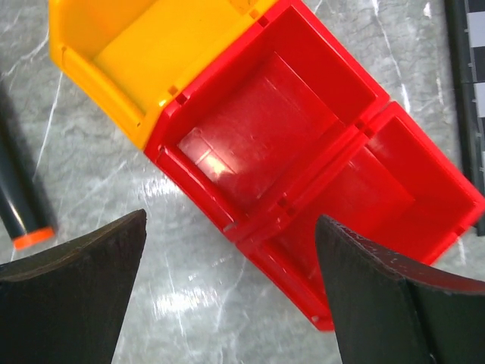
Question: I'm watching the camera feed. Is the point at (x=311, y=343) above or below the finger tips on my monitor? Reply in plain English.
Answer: In the photo, the point at (x=311, y=343) is below the finger tips.

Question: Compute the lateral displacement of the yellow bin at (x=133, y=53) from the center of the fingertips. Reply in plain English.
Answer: Approximately 4.2 inches left.

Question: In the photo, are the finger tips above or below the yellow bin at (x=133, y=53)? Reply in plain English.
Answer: In the photo, the finger tips are below the yellow bin at (x=133, y=53).

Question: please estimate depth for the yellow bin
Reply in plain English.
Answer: About 11.9 inches from the camera.

